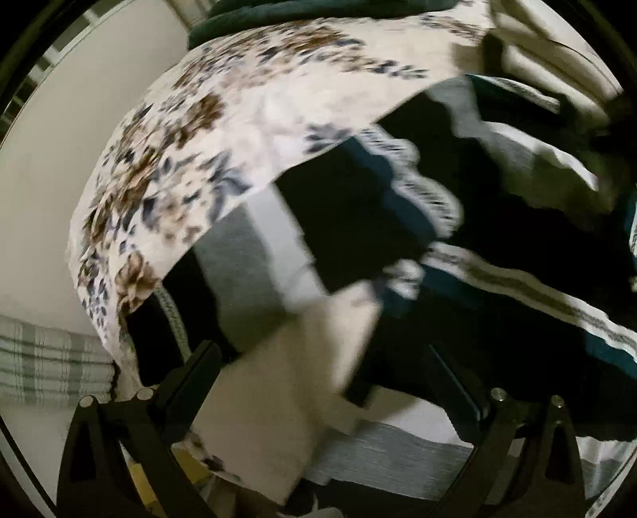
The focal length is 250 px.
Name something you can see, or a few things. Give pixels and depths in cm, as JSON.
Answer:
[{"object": "floral bedspread", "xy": [192, 160], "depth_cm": 28.1}]

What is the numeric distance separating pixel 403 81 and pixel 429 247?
0.824ft

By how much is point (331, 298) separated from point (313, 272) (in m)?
0.026

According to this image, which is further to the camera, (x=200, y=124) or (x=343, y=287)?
(x=200, y=124)

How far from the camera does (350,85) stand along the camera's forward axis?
260mm

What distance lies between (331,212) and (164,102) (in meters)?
0.577

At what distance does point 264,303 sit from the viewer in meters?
0.201

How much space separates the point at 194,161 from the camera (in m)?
0.279

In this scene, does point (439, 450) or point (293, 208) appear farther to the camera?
point (293, 208)

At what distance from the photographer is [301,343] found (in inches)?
7.32

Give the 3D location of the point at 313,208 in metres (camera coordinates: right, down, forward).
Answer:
(-0.007, -0.057, 0.213)

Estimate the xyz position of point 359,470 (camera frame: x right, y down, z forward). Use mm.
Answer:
(30, 157, 146)

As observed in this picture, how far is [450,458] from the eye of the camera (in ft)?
0.405

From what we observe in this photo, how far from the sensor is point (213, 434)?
0.187m

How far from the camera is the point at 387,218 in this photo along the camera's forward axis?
0.191 metres

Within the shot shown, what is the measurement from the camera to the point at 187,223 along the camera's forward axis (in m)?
0.246

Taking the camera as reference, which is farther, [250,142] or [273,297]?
[250,142]

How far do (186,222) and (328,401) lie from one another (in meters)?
0.237
